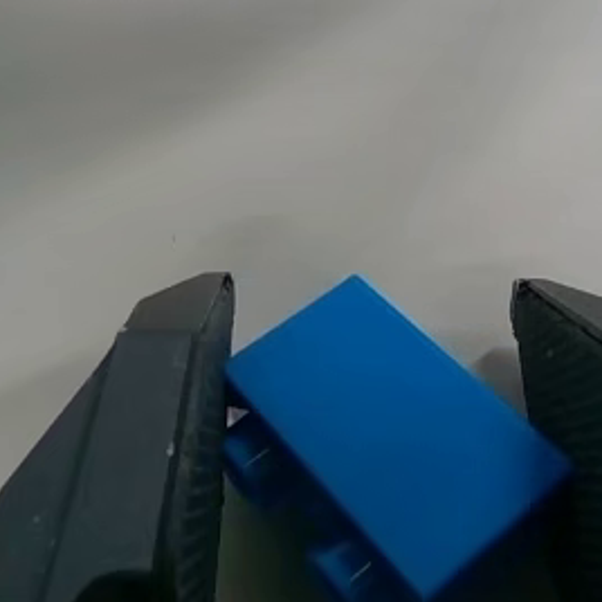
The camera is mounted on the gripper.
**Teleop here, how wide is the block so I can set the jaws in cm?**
I'd put it at 2.3 centimeters.

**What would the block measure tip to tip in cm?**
Around 3.3 centimeters long.

